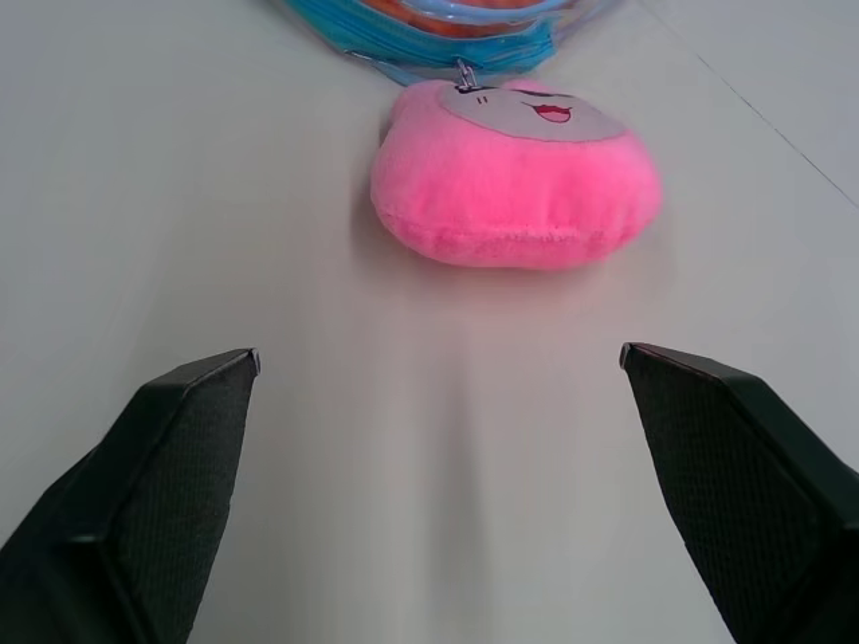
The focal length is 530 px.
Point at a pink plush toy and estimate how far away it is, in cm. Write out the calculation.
Pixel: (512, 175)
Opposite edges: (373, 168), (658, 180)
Apparent size = √((658 − 373)² + (180 − 168)²) = 285 px
Real size ≈ 9.4 cm
Depth = focal length × real size ÷ apparent size = 530 × 9.4 ÷ 285 = 17.5 cm
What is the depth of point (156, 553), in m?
0.062
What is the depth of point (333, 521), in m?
0.160
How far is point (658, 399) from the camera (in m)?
0.089
